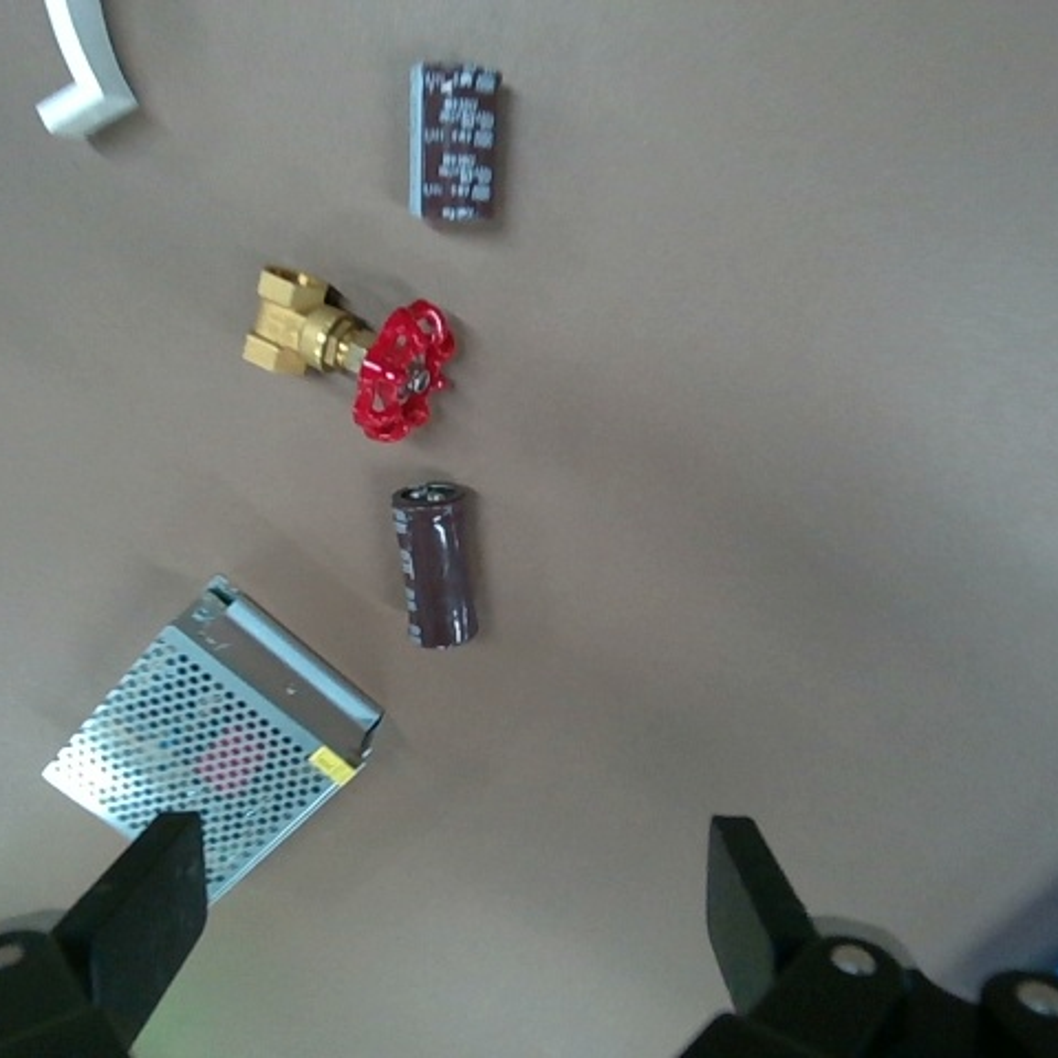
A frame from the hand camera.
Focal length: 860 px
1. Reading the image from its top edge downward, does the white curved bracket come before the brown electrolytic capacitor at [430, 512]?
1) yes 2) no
1
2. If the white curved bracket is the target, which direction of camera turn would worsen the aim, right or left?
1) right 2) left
1
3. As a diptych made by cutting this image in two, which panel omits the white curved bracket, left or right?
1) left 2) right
2
